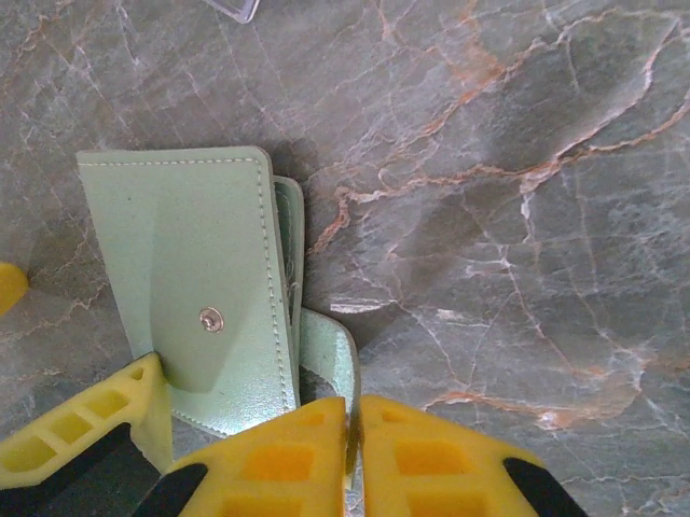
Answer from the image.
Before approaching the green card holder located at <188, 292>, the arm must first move 5.2 cm to the left and 0.3 cm up.
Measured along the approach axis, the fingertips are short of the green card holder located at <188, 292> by 4.8 cm.
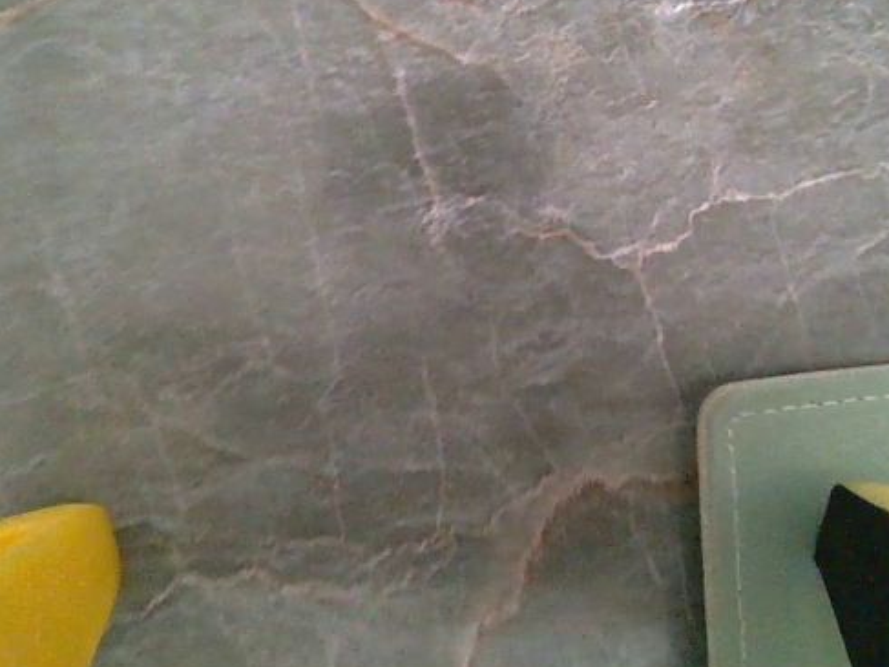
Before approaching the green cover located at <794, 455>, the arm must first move 4.6 cm to the right and 0.3 cm up.
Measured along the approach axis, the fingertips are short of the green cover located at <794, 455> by 1.0 cm.
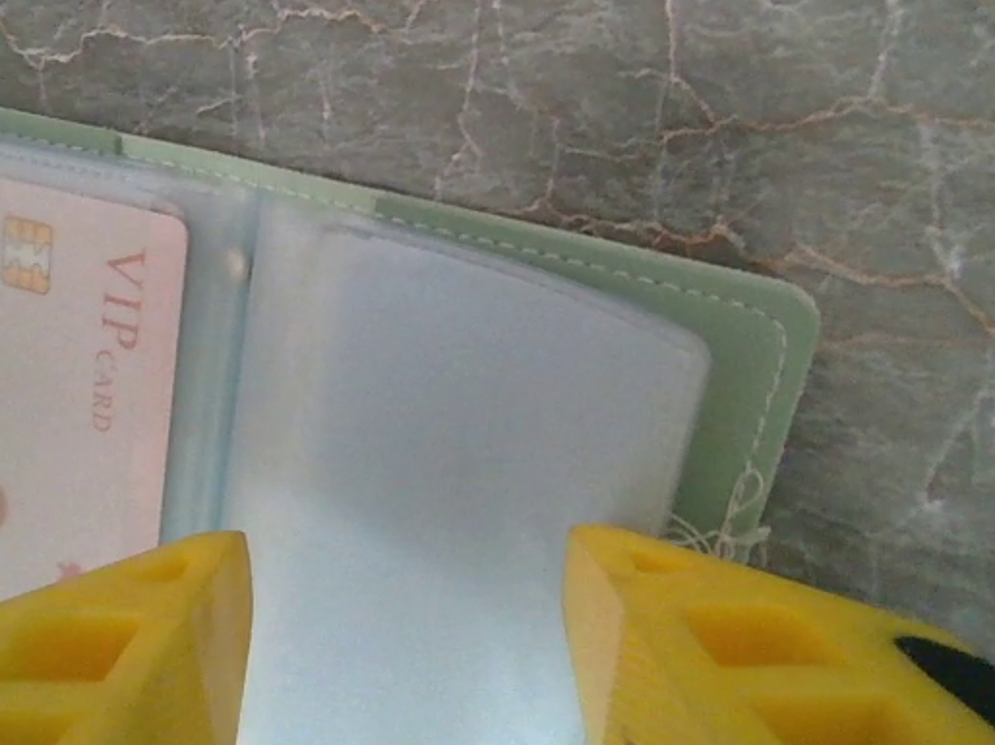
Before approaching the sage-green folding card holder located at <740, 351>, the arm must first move 4.4 cm to the right and 2.1 cm up.
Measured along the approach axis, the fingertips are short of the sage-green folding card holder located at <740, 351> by 1.6 cm.
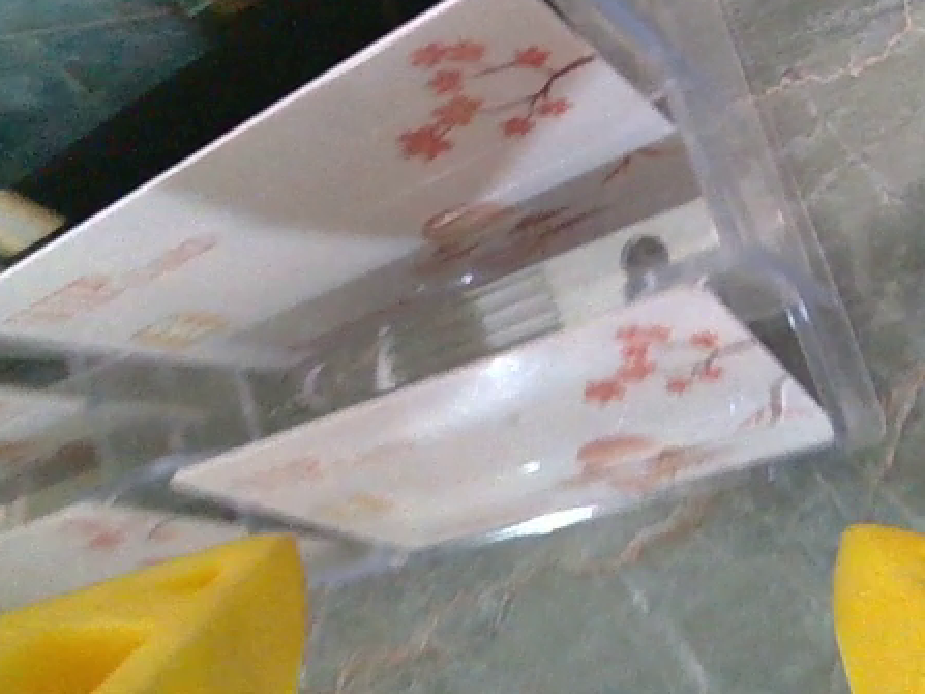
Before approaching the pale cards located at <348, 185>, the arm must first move 2.3 cm to the left and 4.2 cm up.
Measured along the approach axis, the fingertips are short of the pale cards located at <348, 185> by 1.3 cm.
